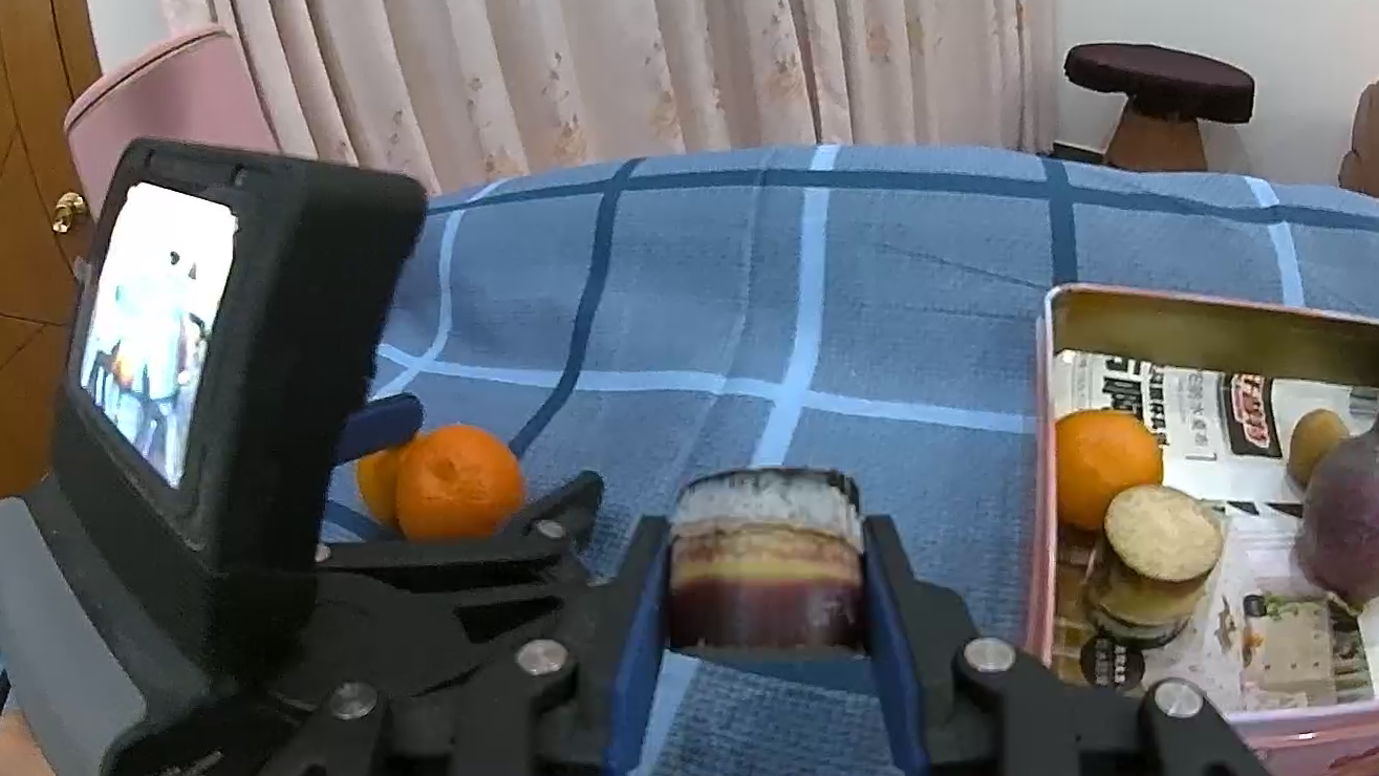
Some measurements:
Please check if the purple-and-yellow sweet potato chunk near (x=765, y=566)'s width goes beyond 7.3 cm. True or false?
False.
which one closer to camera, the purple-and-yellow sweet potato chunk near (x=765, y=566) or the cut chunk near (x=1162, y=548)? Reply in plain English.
In the depth comparison of the purple-and-yellow sweet potato chunk near (x=765, y=566) and the cut chunk near (x=1162, y=548), the closer one is the purple-and-yellow sweet potato chunk.
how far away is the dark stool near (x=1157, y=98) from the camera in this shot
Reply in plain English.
The dark stool near (x=1157, y=98) lies at roughly 145.6 cm from the camera.
